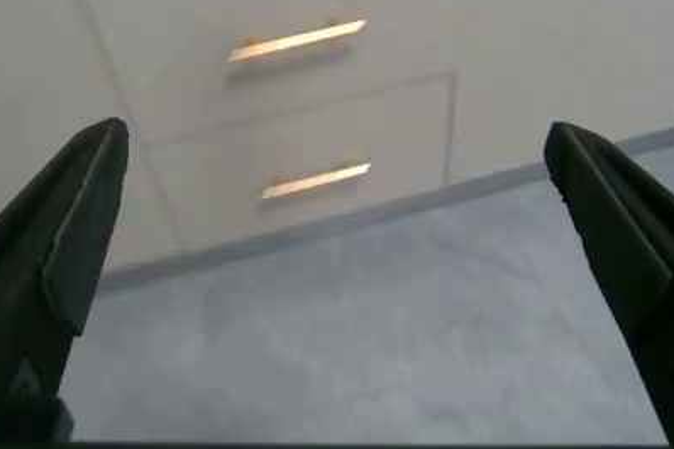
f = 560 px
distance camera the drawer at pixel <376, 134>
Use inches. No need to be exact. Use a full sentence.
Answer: Relative to the camera, the drawer at pixel <376, 134> sits at a depth of 31 inches.
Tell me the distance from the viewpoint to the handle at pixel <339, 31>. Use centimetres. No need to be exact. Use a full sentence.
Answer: The distance between the lens and the handle at pixel <339, 31> is 65 centimetres.
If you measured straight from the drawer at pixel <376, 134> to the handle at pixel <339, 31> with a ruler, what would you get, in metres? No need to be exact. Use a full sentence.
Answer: Measured in 3D, the distance from the drawer at pixel <376, 134> to the handle at pixel <339, 31> is 0.19 metres.
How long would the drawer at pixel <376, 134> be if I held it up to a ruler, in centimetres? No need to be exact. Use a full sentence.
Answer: The longest visible dimension of the drawer at pixel <376, 134> is 41 centimetres.
